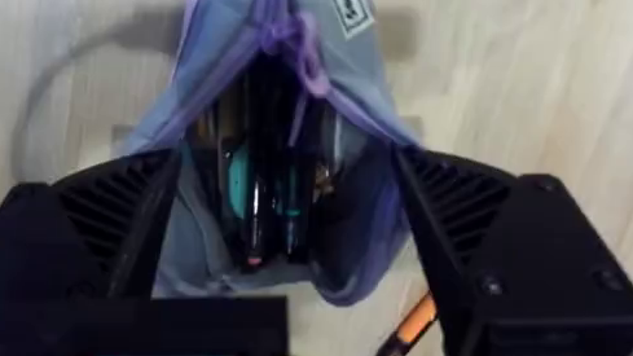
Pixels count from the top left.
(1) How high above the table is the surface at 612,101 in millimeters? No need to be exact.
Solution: Approximately 0 mm
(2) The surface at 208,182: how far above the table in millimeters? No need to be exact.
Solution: Approximately 29 mm
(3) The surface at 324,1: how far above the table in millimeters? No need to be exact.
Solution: Approximately 71 mm
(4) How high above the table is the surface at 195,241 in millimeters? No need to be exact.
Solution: Approximately 40 mm
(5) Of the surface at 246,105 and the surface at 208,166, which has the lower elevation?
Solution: The surface at 208,166
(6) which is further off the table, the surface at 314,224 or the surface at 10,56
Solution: The surface at 314,224
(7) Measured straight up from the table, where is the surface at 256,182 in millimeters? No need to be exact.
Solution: Approximately 47 mm
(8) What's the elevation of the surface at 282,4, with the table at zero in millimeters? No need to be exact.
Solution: Approximately 79 mm
